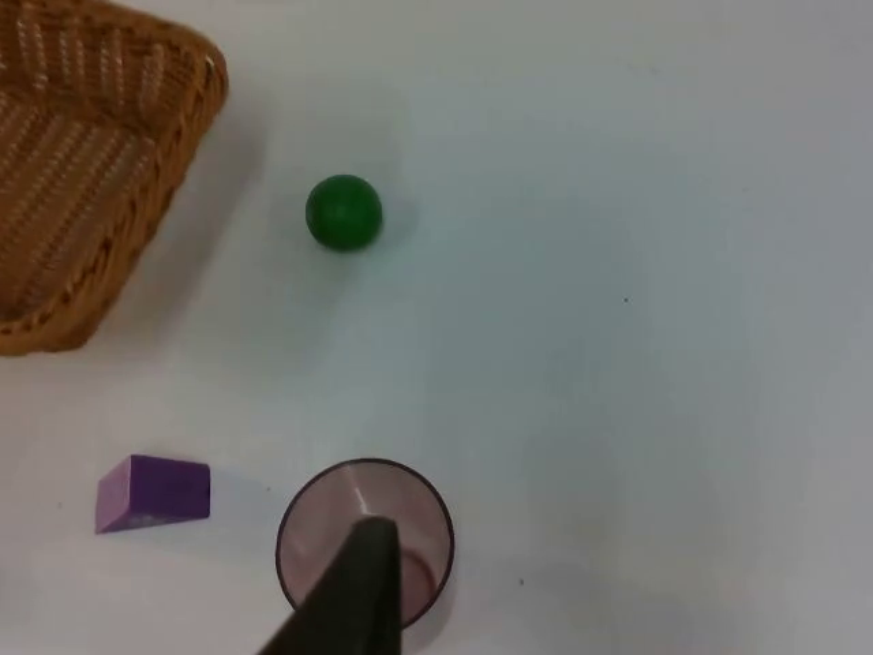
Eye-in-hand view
Between the block seen at (x=146, y=491) and the translucent mauve cup seen at (x=352, y=490), the one lying at greater depth is the block.
Measured point to point, the block seen at (x=146, y=491) and the translucent mauve cup seen at (x=352, y=490) are 12.2 cm apart.
The range from the camera to the basket seen at (x=113, y=92) is 50.5 cm.
Measured end to end, the block seen at (x=146, y=491) is approximately 5.6 cm.
The physical width of the green ball seen at (x=344, y=208) comes out to 4.3 cm.
In this image, the depth of the green ball seen at (x=344, y=208) is roughly 47.1 cm.
